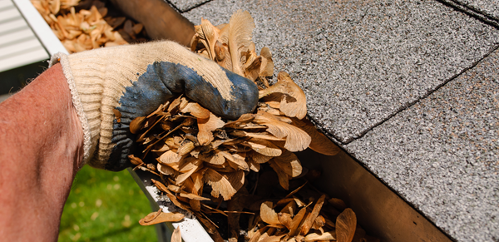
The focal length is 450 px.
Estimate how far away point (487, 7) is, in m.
0.391
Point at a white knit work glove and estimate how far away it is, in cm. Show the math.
Pixel: (143, 91)
Endpoints: (73, 103), (249, 80)
Span in the image = sqrt((249 - 73)^2 + (103 - 80)^2) = 177 px
True span ≈ 14.9 cm
Depth = focal length * true span / span in the image = 450 * 14.9 / 177 = 37.9 cm
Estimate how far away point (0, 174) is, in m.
0.297
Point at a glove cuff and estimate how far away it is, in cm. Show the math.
Pixel: (76, 104)
Endpoints: (60, 52), (88, 161)
Span in the image = sqrt((88 - 60)^2 + (161 - 52)^2) = 113 px
True span ≈ 9.4 cm
Depth = focal length * true span / span in the image = 450 * 9.4 / 113 = 37.4 cm
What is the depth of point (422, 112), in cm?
35.3
